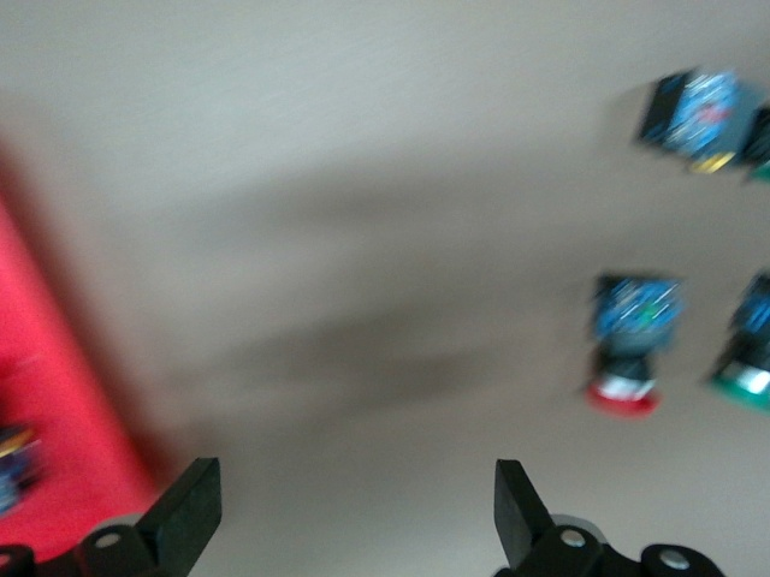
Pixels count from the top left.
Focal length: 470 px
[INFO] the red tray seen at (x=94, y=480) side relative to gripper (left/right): left
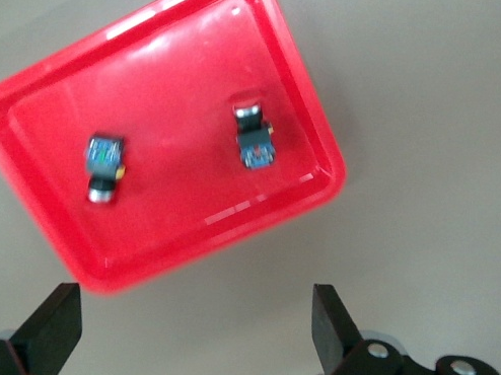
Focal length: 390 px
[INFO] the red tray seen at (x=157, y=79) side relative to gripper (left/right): left
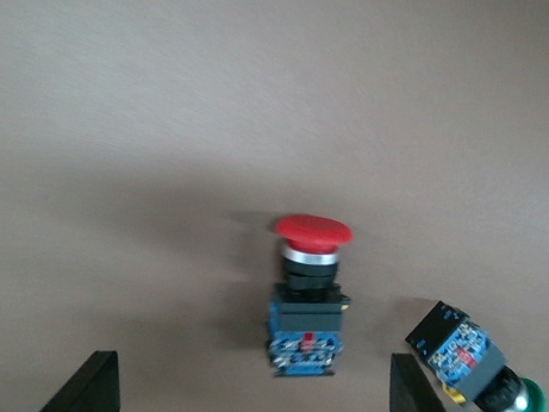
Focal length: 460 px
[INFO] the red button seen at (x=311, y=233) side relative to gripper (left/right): right
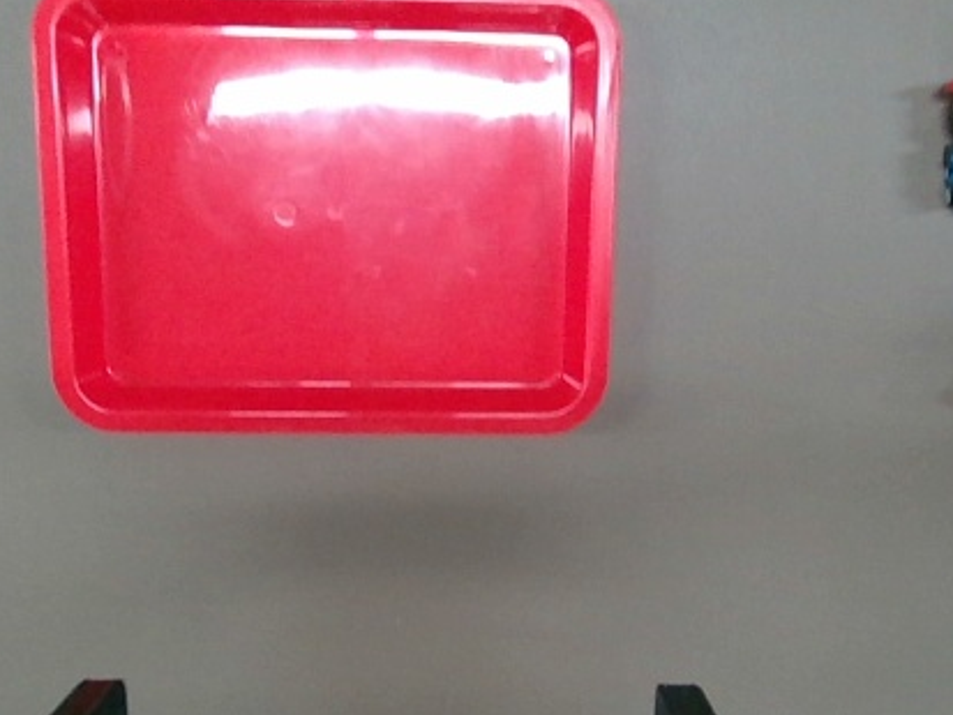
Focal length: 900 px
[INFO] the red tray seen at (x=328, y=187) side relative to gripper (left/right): left
